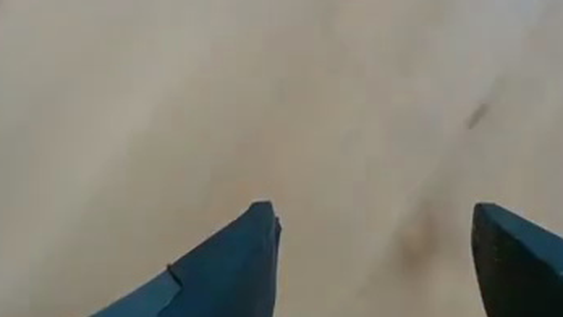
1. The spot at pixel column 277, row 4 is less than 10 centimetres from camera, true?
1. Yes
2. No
2
